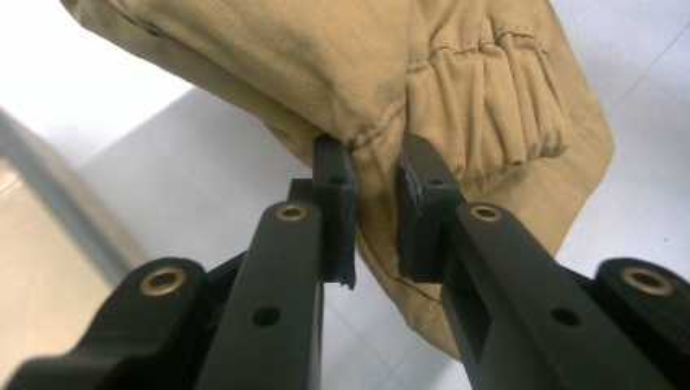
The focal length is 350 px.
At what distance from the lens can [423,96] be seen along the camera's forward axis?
0.384 feet

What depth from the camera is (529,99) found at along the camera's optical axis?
129 millimetres

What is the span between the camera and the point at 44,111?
0.229 meters

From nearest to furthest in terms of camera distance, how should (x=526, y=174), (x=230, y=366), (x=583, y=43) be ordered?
(x=230, y=366) < (x=526, y=174) < (x=583, y=43)

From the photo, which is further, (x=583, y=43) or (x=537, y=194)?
(x=583, y=43)

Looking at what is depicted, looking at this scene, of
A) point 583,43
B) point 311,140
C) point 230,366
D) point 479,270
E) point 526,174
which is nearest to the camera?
point 230,366

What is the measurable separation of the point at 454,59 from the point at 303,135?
0.200 feet

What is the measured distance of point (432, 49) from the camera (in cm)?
12.6

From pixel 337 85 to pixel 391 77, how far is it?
0.060ft

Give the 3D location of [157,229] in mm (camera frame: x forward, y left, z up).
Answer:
(208, 111, -21)

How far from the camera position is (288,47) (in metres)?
0.094

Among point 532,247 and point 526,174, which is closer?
point 532,247

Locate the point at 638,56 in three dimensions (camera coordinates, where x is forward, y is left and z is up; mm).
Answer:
(284, -240, 113)

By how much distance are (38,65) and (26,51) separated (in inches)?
0.63

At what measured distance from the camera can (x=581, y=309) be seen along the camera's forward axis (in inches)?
1.99

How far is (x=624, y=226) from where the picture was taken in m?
0.235

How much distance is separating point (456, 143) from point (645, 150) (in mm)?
229

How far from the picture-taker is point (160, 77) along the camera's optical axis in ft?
0.804

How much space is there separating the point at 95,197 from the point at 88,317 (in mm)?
70

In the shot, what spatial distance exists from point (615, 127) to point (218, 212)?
289mm

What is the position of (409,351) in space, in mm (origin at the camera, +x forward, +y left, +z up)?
(198, -37, -89)

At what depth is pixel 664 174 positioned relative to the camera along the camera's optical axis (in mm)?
251

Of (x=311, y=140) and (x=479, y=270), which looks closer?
(x=479, y=270)
